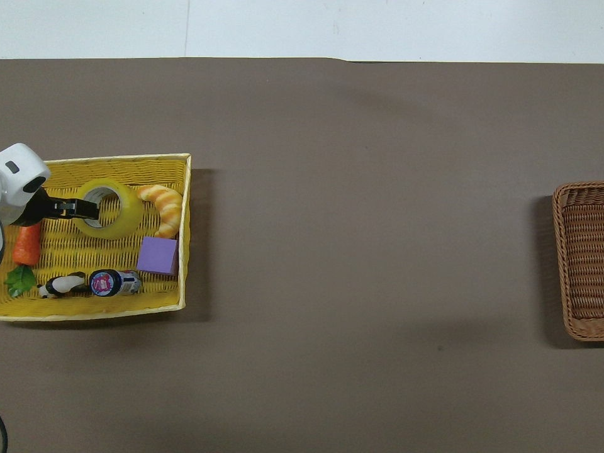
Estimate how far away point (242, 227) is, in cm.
88.3
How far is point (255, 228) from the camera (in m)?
0.881
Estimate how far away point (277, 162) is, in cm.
89.8
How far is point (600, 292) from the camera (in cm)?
85.3
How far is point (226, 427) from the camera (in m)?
0.823
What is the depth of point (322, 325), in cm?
85.2
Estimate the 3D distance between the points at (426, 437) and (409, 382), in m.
0.105
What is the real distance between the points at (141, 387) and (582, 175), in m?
0.970
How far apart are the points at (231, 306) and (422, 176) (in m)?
0.468
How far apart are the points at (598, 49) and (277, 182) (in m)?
0.755
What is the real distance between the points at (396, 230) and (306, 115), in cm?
31.1
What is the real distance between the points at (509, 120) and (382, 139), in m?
0.275
